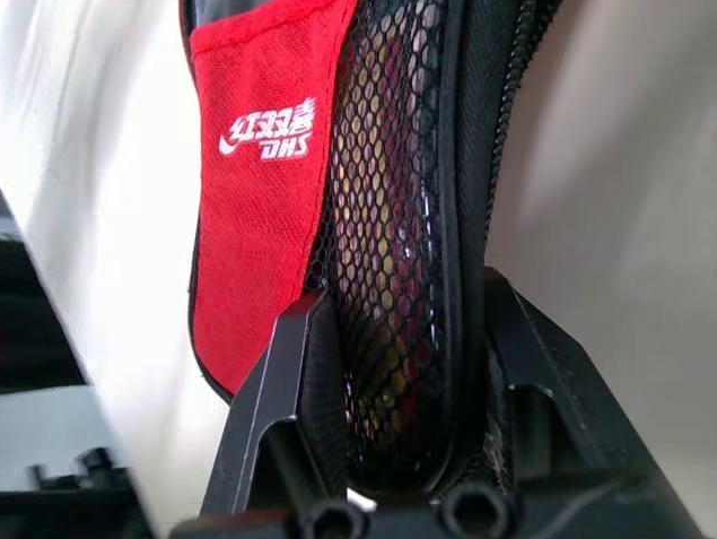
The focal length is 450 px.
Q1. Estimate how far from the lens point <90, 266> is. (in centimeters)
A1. The z-distance from the camera to point <90, 266> is 21.4cm.

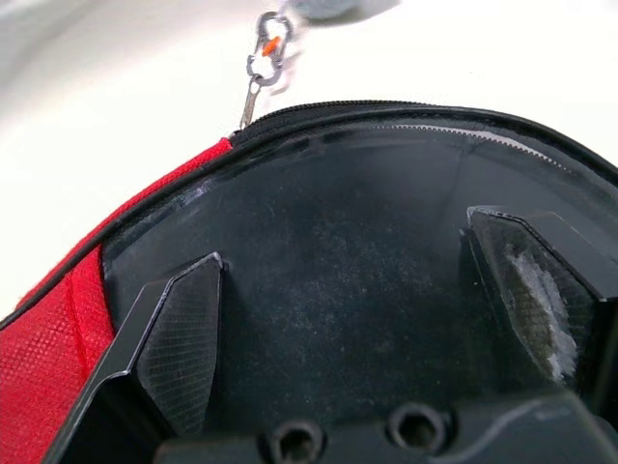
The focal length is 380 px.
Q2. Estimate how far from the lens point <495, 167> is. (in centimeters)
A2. The z-distance from the camera to point <495, 167> is 10.9cm.

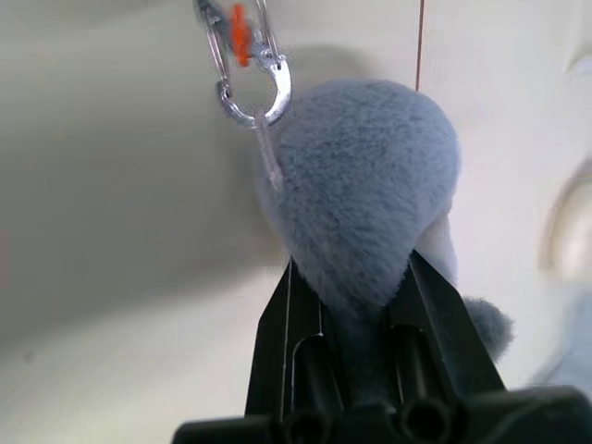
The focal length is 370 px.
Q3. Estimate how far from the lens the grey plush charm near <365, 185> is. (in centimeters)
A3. The z-distance from the camera to the grey plush charm near <365, 185> is 6.5cm.

